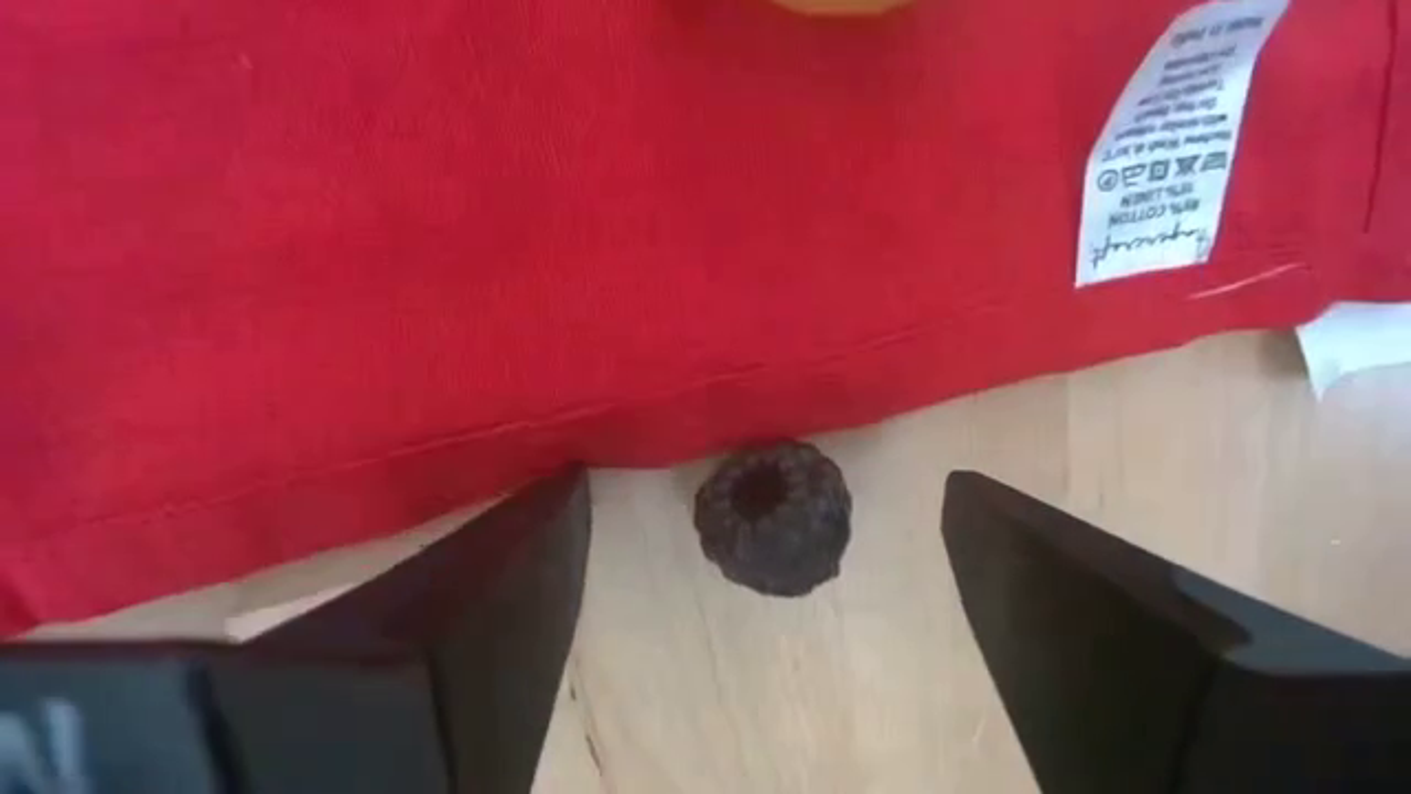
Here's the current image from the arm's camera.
Measure the width of the small dark berry near (770,517) from the image. Tell me briefly. The true width of the small dark berry near (770,517) is 2.3 centimeters.
Guess how far the white label near (1169,133) is from the lens. Tell me briefly. The z-distance from the camera to the white label near (1169,133) is 10.7 centimeters.
